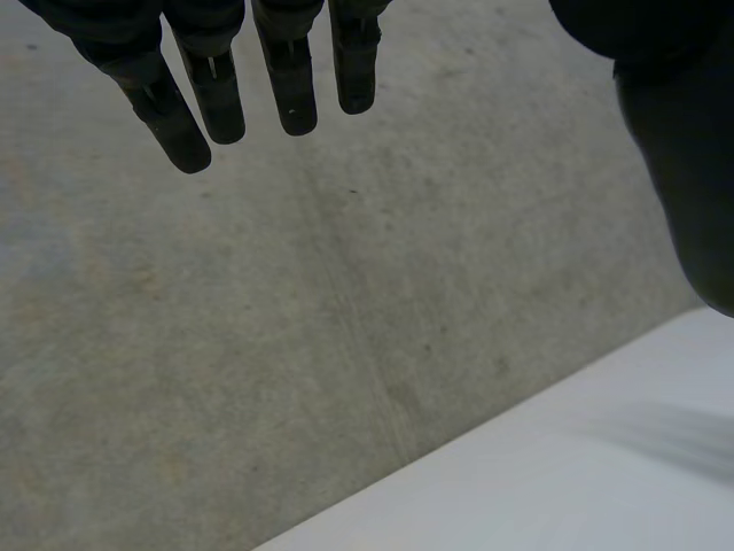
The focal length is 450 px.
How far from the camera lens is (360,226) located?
70.0 centimetres

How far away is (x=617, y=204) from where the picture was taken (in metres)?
0.844

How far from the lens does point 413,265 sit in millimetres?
721

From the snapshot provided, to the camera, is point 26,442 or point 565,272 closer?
point 26,442

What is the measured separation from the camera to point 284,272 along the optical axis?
66.3 cm

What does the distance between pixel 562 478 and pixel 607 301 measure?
41.9 cm

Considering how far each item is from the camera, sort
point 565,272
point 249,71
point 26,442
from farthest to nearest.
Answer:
point 565,272, point 249,71, point 26,442

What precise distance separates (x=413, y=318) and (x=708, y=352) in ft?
1.458

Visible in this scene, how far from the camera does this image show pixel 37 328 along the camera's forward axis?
1.871 feet

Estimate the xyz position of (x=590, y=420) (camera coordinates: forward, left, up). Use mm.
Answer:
(619, -307, -196)

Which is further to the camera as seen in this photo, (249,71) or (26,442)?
(249,71)

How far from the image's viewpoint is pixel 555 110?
0.819m

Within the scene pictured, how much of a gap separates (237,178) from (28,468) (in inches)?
18.11

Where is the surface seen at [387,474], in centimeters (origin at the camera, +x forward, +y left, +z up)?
(68.5, -2.9, -29.8)

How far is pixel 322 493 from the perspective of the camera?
25.85 inches

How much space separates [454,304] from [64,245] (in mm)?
567

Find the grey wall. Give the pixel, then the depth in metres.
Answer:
[288, 346], 0.657 metres

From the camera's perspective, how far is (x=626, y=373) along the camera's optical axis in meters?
0.716
